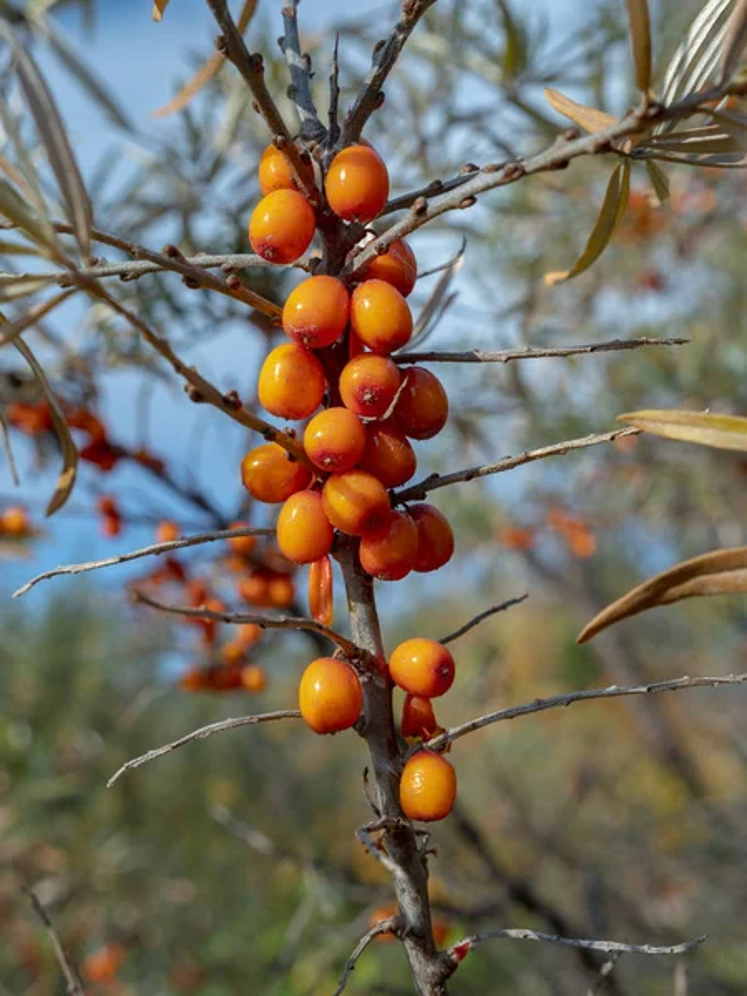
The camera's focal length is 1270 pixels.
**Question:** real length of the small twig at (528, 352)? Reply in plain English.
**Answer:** Looks like 0.037 m.

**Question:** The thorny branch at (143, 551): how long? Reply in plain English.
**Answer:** Around 0.033 m long.

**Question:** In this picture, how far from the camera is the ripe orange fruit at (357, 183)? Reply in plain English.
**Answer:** About 0.159 m.

